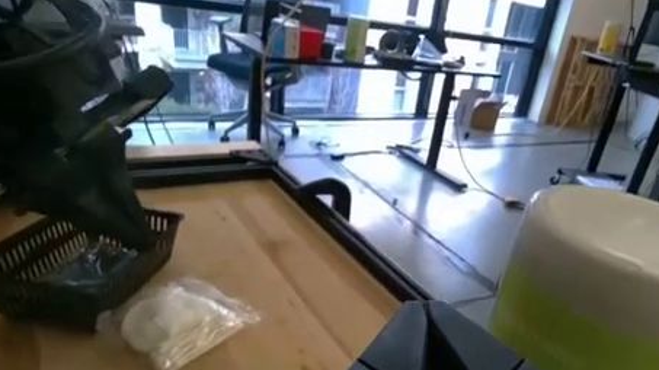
For a grab at the centre of this view, which way should the robot correct to get the black basket at pixel (51, 265), right or left?
Answer:
left
Suppose the white crinkly packet at pixel (181, 321) is moved to where the tall white-and-green canister at pixel (626, 302) now sits. Which way does it go in the image, right or left?
Answer:
right
Using a heat-style depth colormap where near is light and far is dark, would the tall white-and-green canister at pixel (626, 302) or the white crinkly packet at pixel (181, 321) be the darker patch? Answer the tall white-and-green canister at pixel (626, 302) or the white crinkly packet at pixel (181, 321).
Answer:
the white crinkly packet
After rotating this photo by 180 degrees, is the white crinkly packet at pixel (181, 321) to the left or right of the tall white-and-green canister at pixel (626, 302)?
Answer:
right
In a per-half count of items, which half's total, right or left, does the black basket at pixel (51, 265) add to?
Answer:
left
